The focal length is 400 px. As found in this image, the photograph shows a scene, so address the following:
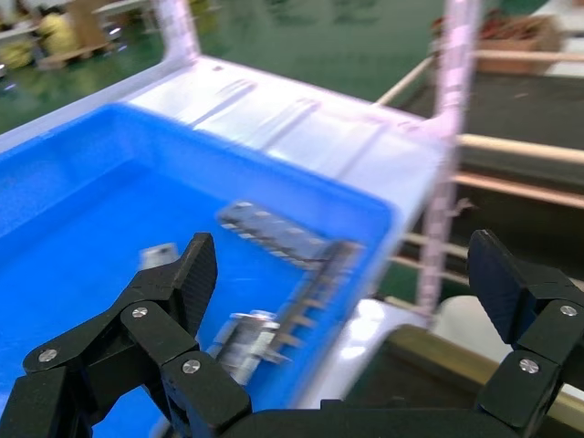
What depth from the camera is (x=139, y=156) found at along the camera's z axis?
0.485 meters

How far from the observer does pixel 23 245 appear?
0.388 m

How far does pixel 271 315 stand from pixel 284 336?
2.7 centimetres

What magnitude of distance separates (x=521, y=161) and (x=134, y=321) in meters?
0.992

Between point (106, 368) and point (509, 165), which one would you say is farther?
point (509, 165)

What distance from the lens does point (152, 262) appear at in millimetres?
353

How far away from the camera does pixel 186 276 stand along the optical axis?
0.126 meters

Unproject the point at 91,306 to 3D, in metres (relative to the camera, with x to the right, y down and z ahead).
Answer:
(-0.166, 0.073, 0.340)

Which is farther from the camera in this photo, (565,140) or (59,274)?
(565,140)

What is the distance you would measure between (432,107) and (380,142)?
0.847 metres

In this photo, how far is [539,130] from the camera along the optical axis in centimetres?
102.0

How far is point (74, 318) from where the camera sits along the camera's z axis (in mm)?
331

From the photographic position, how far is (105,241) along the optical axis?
1.291 feet

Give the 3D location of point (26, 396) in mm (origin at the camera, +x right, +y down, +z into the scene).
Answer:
(-53, 36, 83)

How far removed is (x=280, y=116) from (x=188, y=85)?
0.178m

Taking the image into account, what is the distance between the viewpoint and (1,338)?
31.9 cm

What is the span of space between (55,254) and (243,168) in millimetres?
191

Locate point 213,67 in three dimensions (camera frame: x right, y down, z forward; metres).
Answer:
(-0.135, -0.264, 0.700)

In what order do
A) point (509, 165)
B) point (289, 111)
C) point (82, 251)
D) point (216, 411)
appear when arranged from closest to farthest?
point (216, 411)
point (82, 251)
point (289, 111)
point (509, 165)

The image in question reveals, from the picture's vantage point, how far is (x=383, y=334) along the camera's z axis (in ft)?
2.266

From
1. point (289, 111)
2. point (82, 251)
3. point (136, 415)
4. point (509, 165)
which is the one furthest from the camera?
point (509, 165)

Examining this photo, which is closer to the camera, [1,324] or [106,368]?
[106,368]

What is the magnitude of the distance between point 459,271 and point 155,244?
0.976 metres
